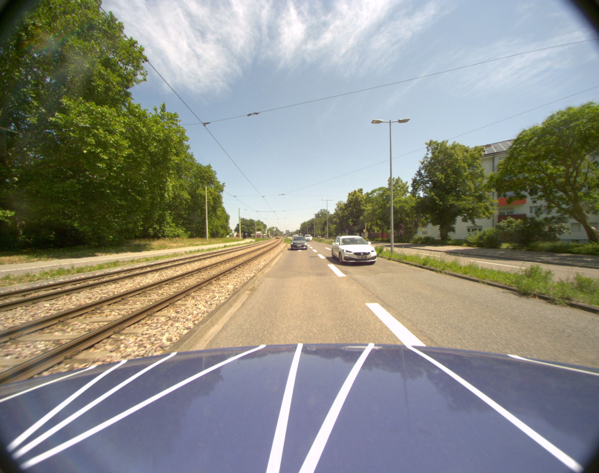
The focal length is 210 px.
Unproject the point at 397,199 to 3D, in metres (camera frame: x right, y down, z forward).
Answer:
(16.58, -6.76, 36.16)

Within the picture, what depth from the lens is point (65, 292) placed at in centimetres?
644

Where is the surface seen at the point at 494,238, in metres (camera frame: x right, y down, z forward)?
(17.95, 0.00, 19.48)

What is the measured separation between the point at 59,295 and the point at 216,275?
438cm

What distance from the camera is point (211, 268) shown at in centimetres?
1026

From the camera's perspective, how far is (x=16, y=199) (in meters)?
14.2

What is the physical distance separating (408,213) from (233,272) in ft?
126

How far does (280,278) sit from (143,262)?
339 inches

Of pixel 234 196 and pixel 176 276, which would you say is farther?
pixel 234 196

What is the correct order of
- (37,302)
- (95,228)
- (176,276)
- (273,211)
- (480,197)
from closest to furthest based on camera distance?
(37,302)
(176,276)
(95,228)
(480,197)
(273,211)

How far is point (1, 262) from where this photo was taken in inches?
417

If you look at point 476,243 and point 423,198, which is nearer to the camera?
point 476,243

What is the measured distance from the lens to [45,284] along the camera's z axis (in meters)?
6.94

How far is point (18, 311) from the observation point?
436 centimetres

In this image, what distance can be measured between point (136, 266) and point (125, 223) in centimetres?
1361

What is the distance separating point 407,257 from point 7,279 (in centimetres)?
1593

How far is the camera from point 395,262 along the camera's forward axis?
1014cm

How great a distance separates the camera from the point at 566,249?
1371 cm

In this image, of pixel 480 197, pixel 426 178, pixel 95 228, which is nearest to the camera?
pixel 95 228

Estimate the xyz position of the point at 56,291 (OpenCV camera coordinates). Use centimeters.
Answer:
(-736, 158, 634)

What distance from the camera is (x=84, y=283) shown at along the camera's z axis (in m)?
7.14

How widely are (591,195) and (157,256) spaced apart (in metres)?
30.3

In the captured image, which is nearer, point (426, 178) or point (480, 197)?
point (480, 197)
